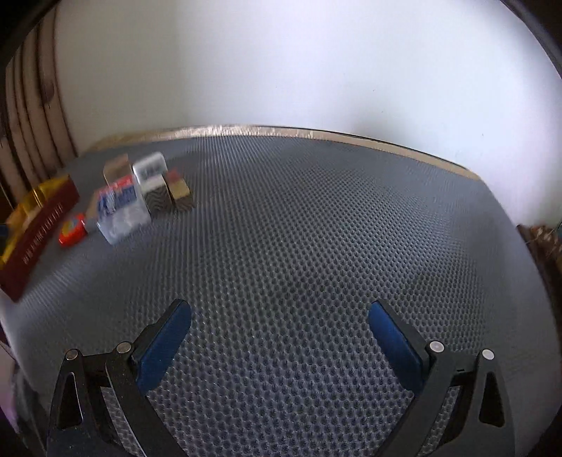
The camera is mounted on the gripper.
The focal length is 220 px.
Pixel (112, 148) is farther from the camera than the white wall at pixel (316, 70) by 71 mm.
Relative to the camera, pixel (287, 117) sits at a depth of 474 mm.
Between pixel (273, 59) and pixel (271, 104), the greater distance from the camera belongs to pixel (271, 104).
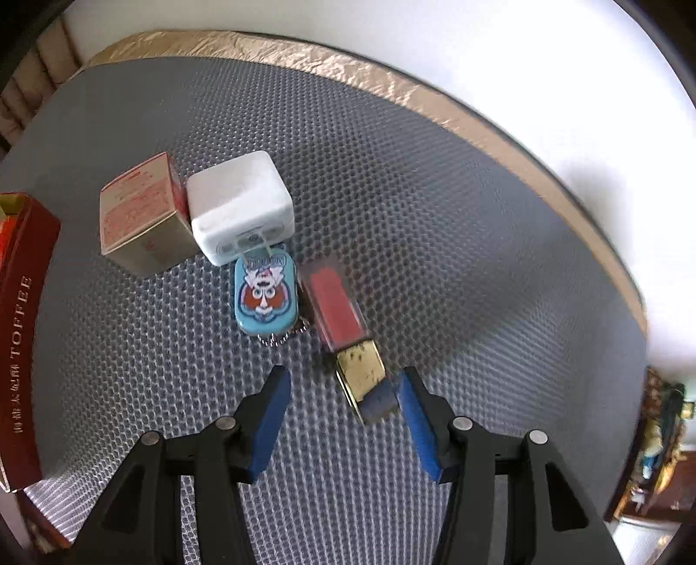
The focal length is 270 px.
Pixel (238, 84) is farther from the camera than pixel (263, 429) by 95 mm.
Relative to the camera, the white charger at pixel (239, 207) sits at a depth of 107 mm.
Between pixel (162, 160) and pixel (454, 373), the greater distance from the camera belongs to pixel (454, 373).
